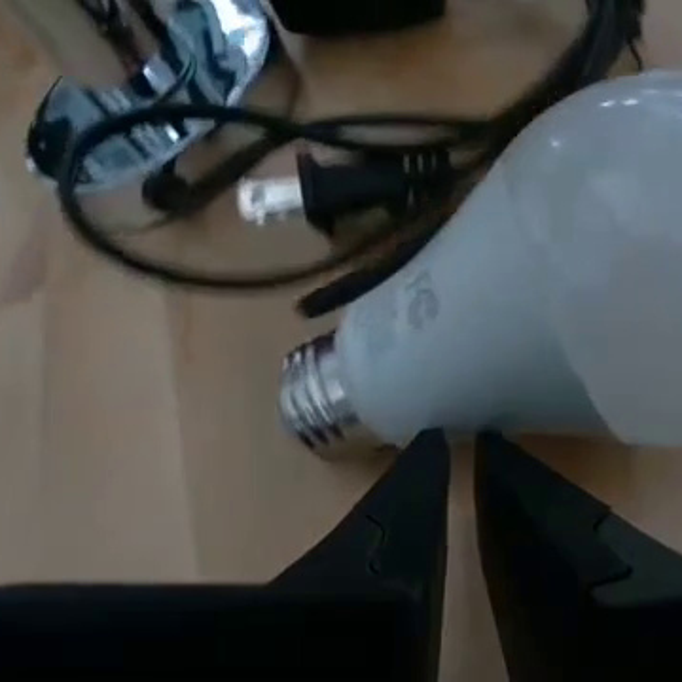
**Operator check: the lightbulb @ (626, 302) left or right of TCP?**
right

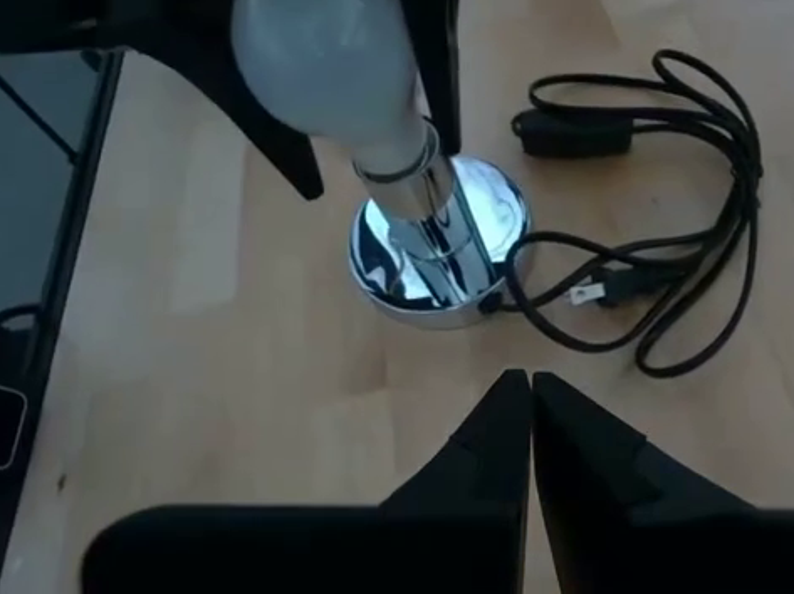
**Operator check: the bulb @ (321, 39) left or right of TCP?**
left

